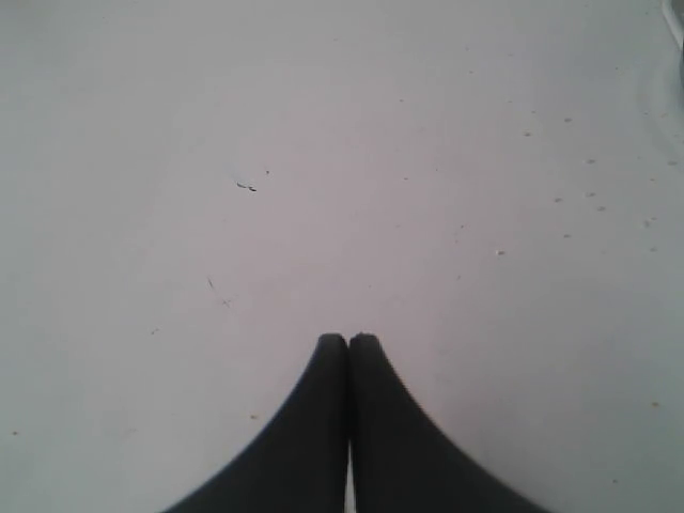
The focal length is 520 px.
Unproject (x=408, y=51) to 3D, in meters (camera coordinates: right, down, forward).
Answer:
(0.050, -0.133, 0.389)

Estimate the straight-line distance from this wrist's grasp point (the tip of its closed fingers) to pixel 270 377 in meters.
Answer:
0.12

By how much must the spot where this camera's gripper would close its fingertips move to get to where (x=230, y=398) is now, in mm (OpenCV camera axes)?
(-49, 39, 108)

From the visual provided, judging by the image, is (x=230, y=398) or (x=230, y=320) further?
(x=230, y=320)

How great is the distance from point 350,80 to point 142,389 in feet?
0.80

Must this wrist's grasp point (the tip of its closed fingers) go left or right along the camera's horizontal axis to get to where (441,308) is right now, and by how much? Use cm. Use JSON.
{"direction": "right", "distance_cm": 4.6}

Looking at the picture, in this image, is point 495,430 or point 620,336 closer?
point 495,430

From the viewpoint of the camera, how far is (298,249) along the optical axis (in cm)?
27.8

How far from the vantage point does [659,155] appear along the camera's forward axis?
0.30 metres

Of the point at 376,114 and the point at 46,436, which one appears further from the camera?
the point at 376,114

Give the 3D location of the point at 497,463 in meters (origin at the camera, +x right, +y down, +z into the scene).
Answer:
(0.059, 0.087, 0.201)

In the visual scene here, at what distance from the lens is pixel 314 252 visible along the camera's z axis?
0.904ft

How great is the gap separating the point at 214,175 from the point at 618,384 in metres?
0.24

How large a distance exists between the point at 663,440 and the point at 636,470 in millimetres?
17

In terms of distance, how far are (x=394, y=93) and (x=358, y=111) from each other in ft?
0.10

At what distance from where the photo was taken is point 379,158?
1.046ft

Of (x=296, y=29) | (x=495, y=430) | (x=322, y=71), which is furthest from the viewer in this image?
(x=296, y=29)

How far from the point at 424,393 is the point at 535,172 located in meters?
0.15

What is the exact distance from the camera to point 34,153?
0.35 meters

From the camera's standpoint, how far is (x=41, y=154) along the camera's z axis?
0.35m

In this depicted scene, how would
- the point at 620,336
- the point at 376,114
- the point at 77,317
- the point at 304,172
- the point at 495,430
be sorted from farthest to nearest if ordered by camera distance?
the point at 376,114, the point at 304,172, the point at 77,317, the point at 620,336, the point at 495,430

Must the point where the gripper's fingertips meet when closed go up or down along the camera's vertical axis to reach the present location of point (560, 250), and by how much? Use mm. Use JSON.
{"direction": "up", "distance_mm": 23}

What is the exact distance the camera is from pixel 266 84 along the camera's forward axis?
380mm

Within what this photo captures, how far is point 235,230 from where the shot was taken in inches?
11.47

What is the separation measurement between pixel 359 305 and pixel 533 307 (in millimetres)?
80

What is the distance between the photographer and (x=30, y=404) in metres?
0.23

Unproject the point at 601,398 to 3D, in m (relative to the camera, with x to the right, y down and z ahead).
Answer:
(0.105, 0.066, 0.214)
